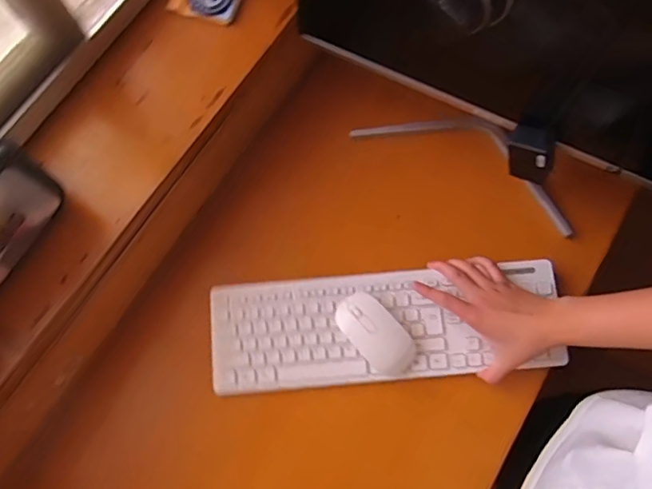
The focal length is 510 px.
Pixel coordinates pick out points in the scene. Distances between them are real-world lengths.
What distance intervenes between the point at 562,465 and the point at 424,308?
0.223 meters

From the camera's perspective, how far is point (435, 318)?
24.76 inches

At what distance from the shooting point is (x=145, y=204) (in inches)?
24.39

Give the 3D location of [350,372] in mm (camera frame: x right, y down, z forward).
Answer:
(30, 157, 619)

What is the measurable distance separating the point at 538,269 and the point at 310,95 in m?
0.388

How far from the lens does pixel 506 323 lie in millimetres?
571

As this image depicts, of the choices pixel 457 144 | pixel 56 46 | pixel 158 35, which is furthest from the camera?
pixel 457 144

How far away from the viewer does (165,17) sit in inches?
25.67

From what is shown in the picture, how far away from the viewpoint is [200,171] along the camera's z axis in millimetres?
660

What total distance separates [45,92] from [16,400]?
1.165ft

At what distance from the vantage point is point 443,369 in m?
0.618

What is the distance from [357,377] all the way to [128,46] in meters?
0.505

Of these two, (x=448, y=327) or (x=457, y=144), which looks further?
(x=457, y=144)

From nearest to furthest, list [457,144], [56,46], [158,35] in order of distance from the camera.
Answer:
[56,46]
[158,35]
[457,144]

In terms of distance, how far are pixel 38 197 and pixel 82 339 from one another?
177 mm

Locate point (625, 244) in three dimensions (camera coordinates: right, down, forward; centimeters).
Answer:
(66.1, 0.1, 111.8)

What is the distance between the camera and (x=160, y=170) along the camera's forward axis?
24.46 inches

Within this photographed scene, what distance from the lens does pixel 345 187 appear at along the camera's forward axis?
799mm

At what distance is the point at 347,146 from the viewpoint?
76.5cm

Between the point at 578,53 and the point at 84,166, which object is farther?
the point at 578,53

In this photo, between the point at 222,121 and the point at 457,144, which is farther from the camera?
the point at 457,144

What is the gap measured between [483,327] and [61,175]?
0.523 m

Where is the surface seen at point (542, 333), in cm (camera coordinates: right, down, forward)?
(23.5, 9.7, 54.9)
